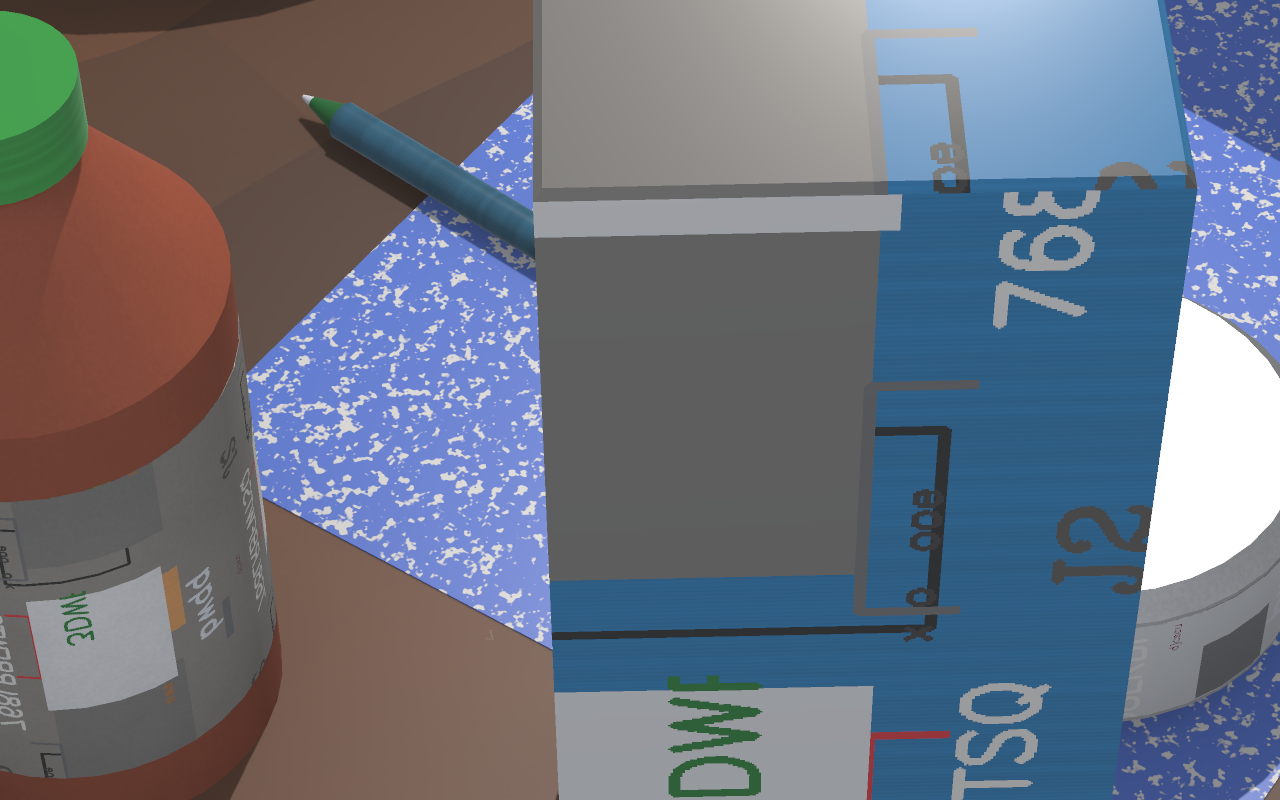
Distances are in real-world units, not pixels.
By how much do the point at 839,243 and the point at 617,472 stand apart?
0.034 metres

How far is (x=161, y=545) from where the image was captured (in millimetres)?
594

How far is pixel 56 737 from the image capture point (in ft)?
2.028

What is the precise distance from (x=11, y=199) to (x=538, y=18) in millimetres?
251

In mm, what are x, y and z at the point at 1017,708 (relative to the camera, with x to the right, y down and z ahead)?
(36, 30, 354)

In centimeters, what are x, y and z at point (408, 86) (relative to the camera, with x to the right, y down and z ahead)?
(-4.8, -6.6, 76.7)

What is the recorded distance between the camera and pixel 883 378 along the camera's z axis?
0.319m

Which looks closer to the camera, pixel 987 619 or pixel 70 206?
pixel 987 619

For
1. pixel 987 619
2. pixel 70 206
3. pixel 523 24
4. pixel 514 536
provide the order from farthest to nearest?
pixel 523 24 > pixel 514 536 > pixel 70 206 > pixel 987 619

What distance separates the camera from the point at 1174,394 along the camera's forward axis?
65.7 cm

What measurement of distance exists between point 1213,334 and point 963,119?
36.8 centimetres

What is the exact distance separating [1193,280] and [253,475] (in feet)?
0.684

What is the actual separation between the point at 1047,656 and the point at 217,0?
0.470m

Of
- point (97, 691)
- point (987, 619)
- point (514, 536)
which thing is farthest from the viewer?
point (514, 536)

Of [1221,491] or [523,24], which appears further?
[523,24]

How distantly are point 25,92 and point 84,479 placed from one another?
63mm

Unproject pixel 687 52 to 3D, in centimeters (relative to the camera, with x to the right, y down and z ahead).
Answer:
(0.4, -3.0, 31.4)

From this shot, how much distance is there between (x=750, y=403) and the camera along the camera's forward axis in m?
0.321

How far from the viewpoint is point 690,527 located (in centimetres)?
33.3

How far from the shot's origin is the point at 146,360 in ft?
1.867

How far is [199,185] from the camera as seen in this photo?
0.747 m

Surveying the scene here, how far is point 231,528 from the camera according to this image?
61.0 centimetres

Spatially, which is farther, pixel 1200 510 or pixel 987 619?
pixel 1200 510
